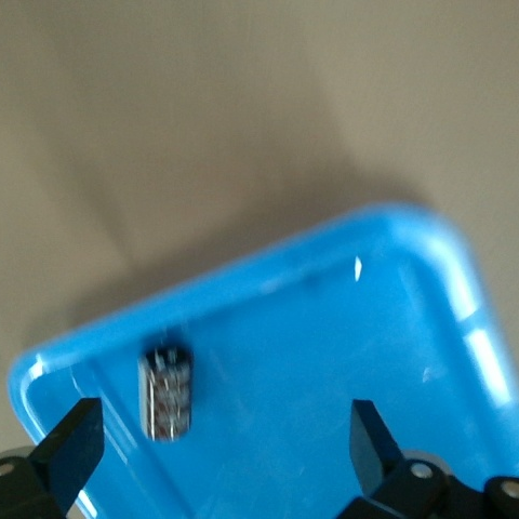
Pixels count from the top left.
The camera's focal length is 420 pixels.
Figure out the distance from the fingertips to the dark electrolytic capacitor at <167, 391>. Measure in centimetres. ~8.0 centimetres
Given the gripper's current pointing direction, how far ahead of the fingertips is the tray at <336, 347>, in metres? ~0.062 metres
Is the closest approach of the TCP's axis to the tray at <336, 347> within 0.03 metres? No
